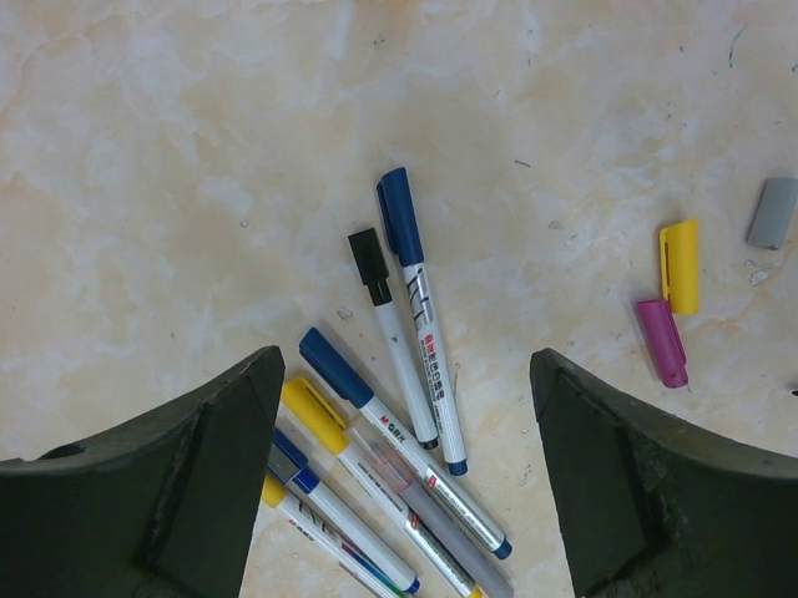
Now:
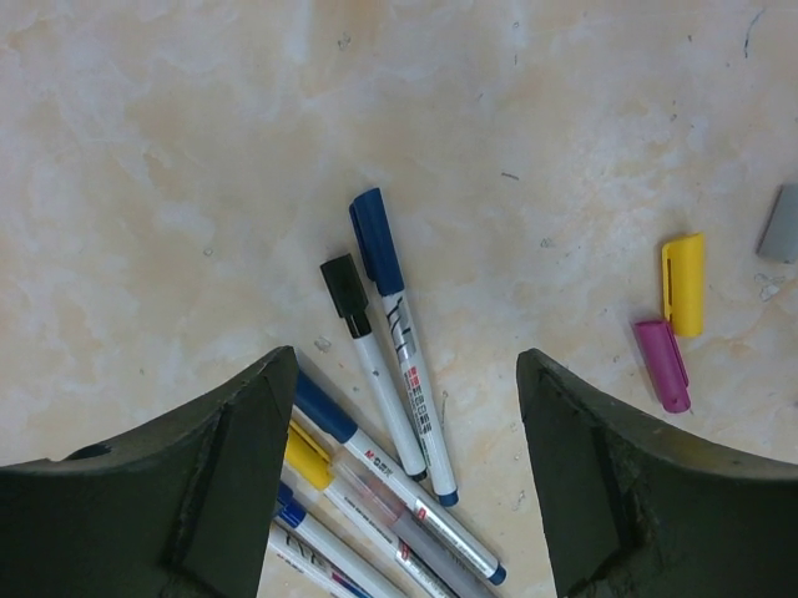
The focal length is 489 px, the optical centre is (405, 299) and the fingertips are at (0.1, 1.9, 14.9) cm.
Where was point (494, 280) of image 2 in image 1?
[506, 258]
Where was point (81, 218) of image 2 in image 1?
[131, 189]
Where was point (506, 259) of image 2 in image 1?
[518, 239]
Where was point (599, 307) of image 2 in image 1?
[602, 286]
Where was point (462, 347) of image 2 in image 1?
[475, 320]
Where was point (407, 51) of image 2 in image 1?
[434, 51]
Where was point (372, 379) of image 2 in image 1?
[390, 345]
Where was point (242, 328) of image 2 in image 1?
[271, 296]
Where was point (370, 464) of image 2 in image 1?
[385, 429]
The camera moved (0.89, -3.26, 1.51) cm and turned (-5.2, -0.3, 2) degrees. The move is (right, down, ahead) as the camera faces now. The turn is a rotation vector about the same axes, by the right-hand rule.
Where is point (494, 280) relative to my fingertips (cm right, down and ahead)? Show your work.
In image 1: (506, 258)
Lens distortion: small
With the camera's turn undone = (506, 258) rotated by (5.2, 0.3, -2) degrees = (508, 209)
Parallax in y = 209 - 280 = -71 px
Pixels from centre = 209 - 299 = -90 px
Depth = (focal length * move down - pixels from centre * move ahead) / parallax = (489 * (-3.26) - (-90) * 1.51) / (-71) = (-1594.14 - (-135.9)) / (-71) = -1458.24 / (-71) = 20.5 cm
Right of the camera = (x - centre x) * depth / focal length = (494 - 405) * 20.5 / 489 = 3.7 cm
Down from the camera = (y - centre y) * depth / focal length = (280 - 299) * 20.5 / 489 = -0.8 cm
Offset = (right, down, depth) - fingertips = (3.7, -0.8, 20.5) - (0.1, 1.9, 14.9) = (3.6, -2.7, 5.6) cm
Between the fingers? no
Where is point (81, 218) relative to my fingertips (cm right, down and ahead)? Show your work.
In image 1: (131, 189)
Lens distortion: small
With the camera's turn undone = (131, 189) rotated by (5.2, 0.3, -2) degrees = (123, 152)
Parallax in y = 152 - 218 = -66 px
Pixels from centre = 152 - 299 = -147 px
Depth = (focal length * move down - pixels from centre * move ahead) / parallax = (489 * (-3.26) - (-147) * 1.51) / (-66) = (-1594.14 - (-221.97)) / (-66) = -1372.17 / (-66) = 20.8 cm
Right of the camera ≈ -14.0 cm
Down from the camera ≈ -3.5 cm
Offset = (right, down, depth) - fingertips = (-14.0, -3.5, 20.8) - (0.1, 1.9, 14.9) = (-14.1, -5.4, 5.9) cm
Between the fingers? no
